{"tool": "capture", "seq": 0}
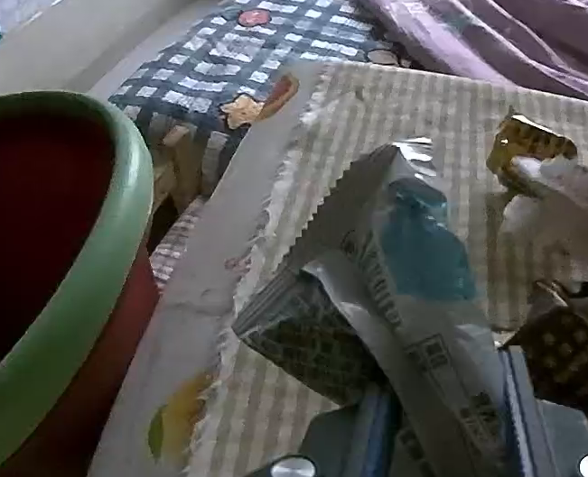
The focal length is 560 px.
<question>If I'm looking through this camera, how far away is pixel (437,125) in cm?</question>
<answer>34.7</answer>
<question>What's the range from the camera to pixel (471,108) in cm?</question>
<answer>35.8</answer>
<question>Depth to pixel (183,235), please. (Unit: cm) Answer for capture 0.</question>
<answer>82.2</answer>
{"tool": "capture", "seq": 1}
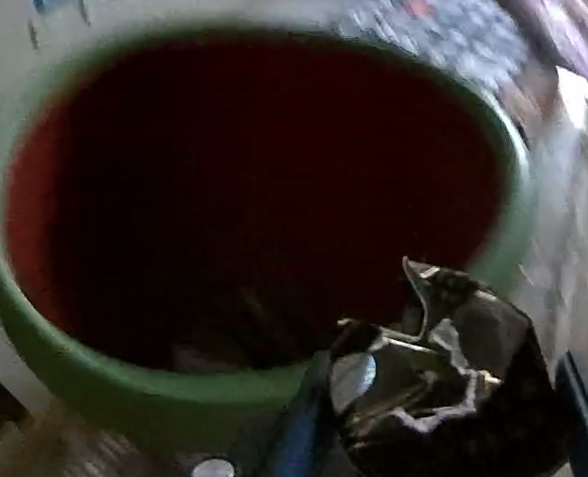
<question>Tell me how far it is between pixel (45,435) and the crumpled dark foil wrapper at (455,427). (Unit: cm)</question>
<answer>51.1</answer>
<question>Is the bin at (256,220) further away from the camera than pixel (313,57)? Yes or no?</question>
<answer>Yes.</answer>
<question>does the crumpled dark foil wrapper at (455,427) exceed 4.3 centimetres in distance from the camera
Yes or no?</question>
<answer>Yes.</answer>
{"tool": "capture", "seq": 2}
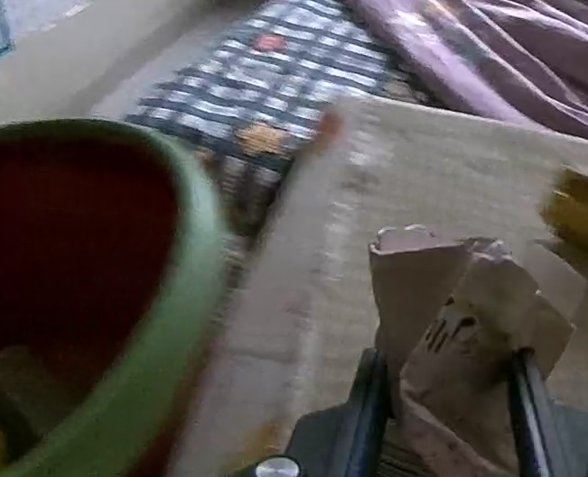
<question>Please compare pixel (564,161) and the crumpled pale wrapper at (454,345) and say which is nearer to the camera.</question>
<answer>crumpled pale wrapper at (454,345)</answer>
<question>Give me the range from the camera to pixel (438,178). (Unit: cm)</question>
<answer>34.3</answer>
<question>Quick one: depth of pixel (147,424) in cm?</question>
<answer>18.0</answer>
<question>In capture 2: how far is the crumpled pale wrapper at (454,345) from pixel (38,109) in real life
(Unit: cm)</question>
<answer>184.4</answer>
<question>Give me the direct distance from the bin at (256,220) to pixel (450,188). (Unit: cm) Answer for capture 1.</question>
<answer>13.3</answer>
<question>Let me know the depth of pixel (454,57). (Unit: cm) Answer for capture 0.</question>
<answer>98.4</answer>
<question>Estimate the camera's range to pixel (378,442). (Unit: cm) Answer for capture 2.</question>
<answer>9.6</answer>
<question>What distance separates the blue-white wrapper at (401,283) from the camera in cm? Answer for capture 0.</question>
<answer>11.1</answer>
